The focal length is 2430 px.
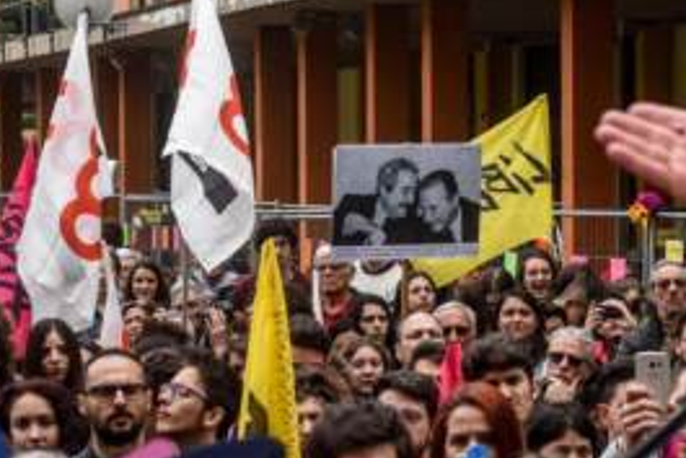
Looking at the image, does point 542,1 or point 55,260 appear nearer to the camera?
point 55,260

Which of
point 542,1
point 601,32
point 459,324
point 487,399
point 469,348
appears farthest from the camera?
point 542,1

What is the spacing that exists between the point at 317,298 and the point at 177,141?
2164mm

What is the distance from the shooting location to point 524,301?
44.0ft

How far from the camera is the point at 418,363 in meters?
11.5

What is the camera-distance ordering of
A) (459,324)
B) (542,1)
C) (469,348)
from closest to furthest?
(469,348) → (459,324) → (542,1)

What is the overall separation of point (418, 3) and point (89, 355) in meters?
14.8

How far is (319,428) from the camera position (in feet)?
22.2

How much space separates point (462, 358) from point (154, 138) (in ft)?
93.8

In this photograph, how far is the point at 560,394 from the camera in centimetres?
1050

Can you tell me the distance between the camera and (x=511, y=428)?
7944mm

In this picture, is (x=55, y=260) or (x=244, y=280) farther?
(x=244, y=280)

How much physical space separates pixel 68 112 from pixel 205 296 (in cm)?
222

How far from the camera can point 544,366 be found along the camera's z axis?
1178 cm

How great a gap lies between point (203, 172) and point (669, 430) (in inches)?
439

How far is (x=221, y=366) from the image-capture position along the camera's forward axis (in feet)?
31.6

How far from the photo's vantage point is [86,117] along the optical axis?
1383cm

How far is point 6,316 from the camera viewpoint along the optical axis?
1216 cm

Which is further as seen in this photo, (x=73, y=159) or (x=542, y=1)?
(x=542, y=1)

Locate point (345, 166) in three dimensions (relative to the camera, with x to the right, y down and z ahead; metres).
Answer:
(0.02, -0.36, 14.03)

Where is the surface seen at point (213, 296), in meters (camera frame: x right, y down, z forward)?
(-0.93, 0.48, 17.59)

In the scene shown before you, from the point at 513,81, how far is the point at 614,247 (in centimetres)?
1413

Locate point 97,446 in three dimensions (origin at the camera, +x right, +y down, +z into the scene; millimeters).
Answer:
(-886, 784, 8825)
